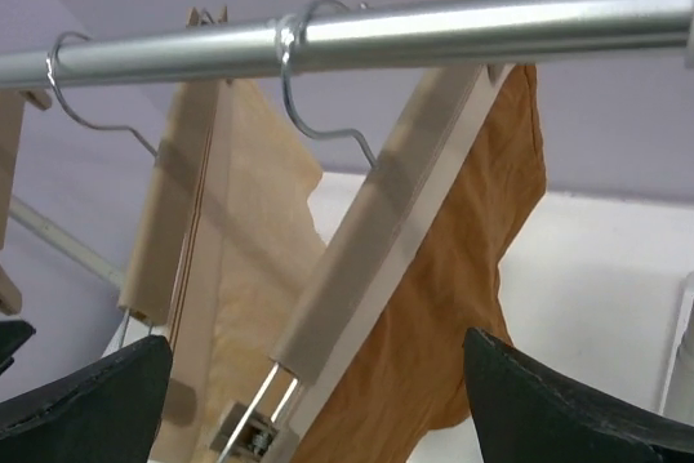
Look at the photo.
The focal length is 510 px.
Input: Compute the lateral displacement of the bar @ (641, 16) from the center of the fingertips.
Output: right 7.6 cm
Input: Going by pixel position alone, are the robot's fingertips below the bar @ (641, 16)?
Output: yes
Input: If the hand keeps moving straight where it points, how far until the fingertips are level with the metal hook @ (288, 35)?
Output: 8.7 cm
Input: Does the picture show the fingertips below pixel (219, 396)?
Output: no
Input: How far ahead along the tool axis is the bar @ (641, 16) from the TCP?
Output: 3.8 cm
